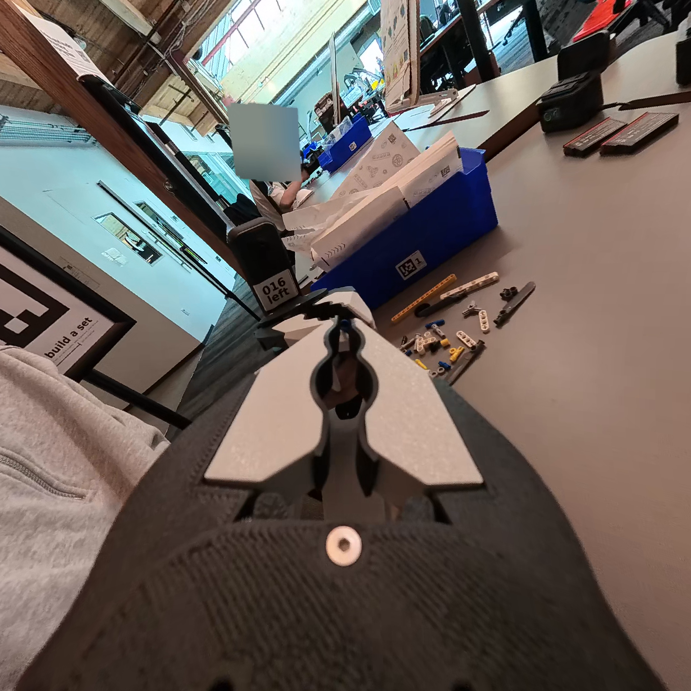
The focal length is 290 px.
the point at (402, 216) or the point at (543, 24) nearer to camera The point at (402, 216).
Distance of the point at (637, 641) from the lens? In centimeters, please. Approx. 13.7 cm.
What distance is the point at (152, 308) from the camera at? In centimeters, please. Approx. 370.4 cm.
the depth at the point at (633, 85)? In centimeters, please. Approx. 42.8 cm.
How far back from the lens is the point at (524, 306)? In centimeters, please. Approx. 29.8 cm.
